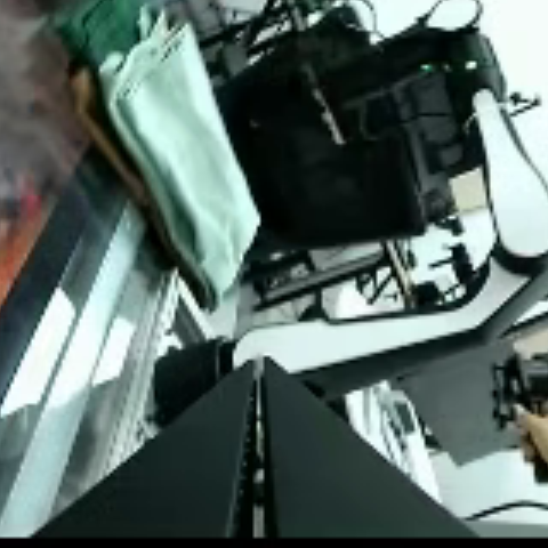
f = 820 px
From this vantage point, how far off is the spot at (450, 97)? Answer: 168.8 centimetres
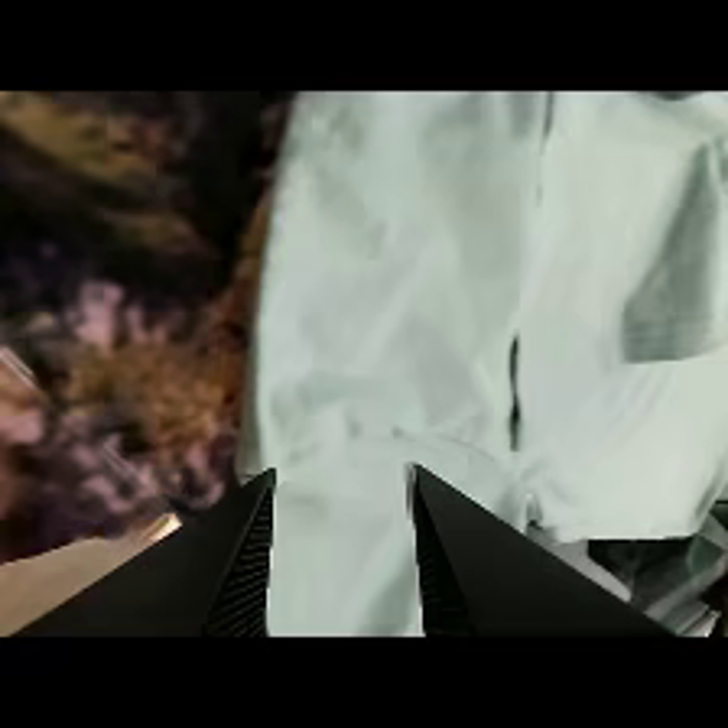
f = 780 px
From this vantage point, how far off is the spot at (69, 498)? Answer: 20.4 centimetres
